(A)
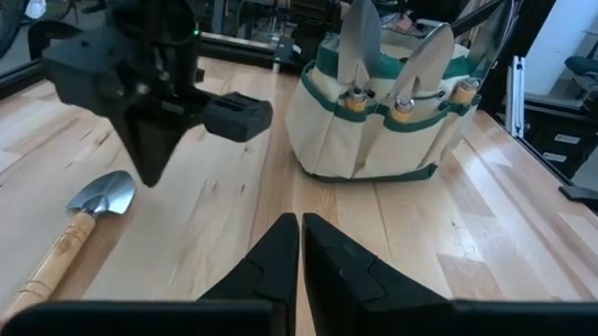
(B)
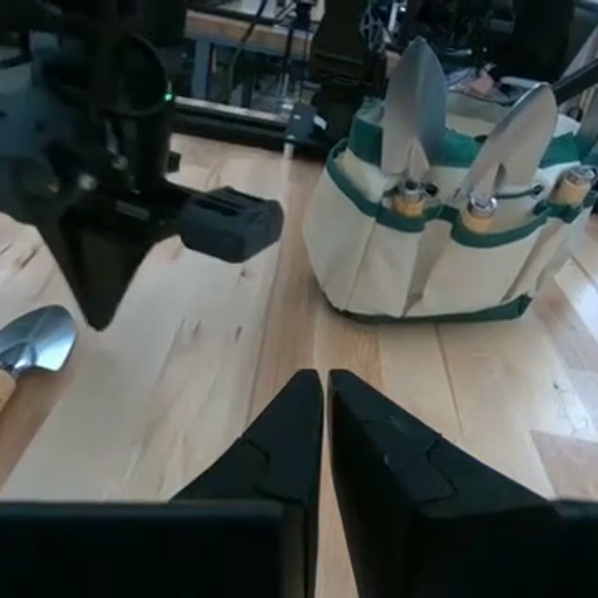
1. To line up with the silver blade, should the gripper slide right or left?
Left.
